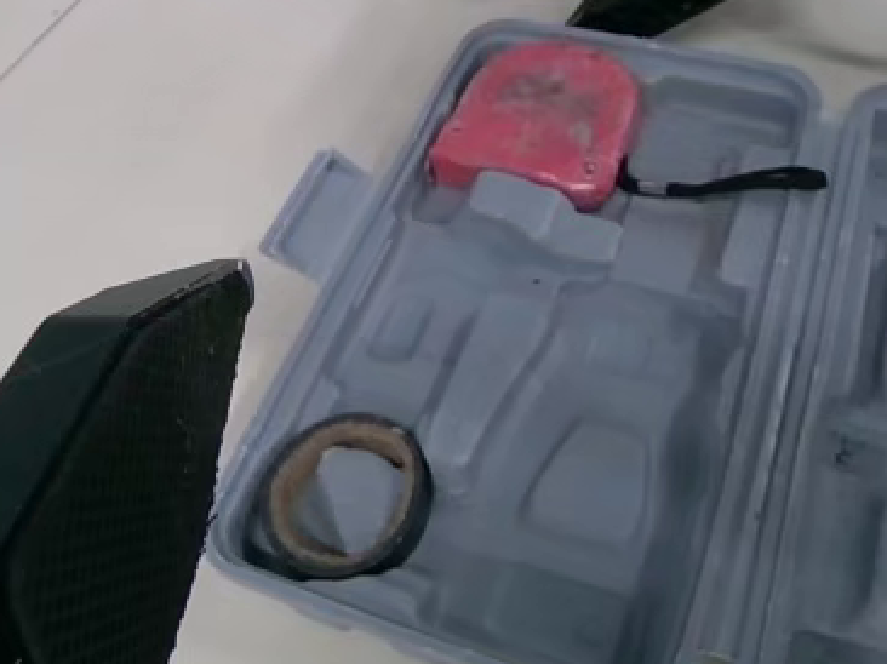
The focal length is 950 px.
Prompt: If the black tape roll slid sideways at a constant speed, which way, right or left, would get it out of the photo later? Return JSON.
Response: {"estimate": "right"}

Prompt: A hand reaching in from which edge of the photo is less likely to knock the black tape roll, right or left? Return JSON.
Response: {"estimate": "right"}

